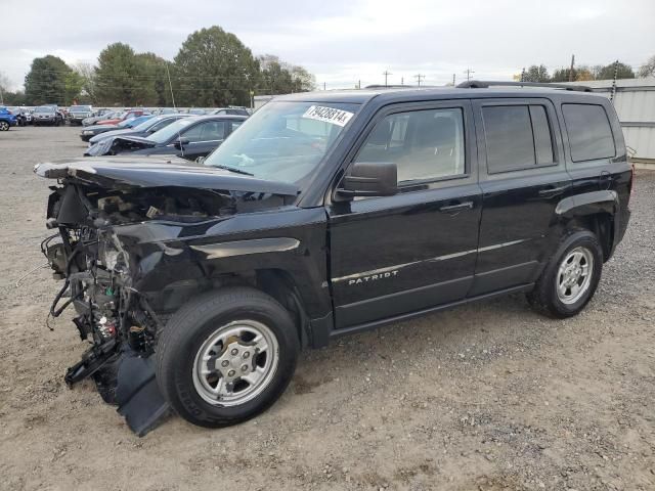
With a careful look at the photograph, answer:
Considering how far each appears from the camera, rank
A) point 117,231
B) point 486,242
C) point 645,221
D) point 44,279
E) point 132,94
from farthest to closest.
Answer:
point 132,94
point 645,221
point 44,279
point 486,242
point 117,231

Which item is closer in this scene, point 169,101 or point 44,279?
point 44,279

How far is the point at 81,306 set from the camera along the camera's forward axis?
323 cm

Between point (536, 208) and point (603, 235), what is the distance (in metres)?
1.13

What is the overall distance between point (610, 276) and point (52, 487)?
218 inches

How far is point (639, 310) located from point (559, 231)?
4.32ft

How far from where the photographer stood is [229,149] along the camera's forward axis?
3826mm

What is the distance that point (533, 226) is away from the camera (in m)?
3.93

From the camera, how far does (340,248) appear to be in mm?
3051

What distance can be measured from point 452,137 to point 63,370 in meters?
3.24

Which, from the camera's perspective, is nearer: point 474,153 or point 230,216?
point 230,216

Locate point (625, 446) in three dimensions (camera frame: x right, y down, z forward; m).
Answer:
(1.69, 1.14, 2.79)

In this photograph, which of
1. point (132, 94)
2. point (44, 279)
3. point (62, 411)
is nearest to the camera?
point (62, 411)

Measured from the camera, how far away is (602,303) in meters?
4.81

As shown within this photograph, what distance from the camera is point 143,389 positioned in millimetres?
3027

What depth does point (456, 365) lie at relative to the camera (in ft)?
12.1

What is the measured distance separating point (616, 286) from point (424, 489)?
3817 millimetres

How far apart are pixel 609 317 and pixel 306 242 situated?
3196 millimetres

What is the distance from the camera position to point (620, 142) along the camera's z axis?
4.52m

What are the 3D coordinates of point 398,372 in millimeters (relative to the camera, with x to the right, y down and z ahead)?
(516, 925, 3574)

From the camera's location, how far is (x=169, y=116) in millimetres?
16484

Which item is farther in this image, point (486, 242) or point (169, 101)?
point (169, 101)

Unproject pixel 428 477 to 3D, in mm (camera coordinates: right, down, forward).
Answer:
(527, 1212, 2574)
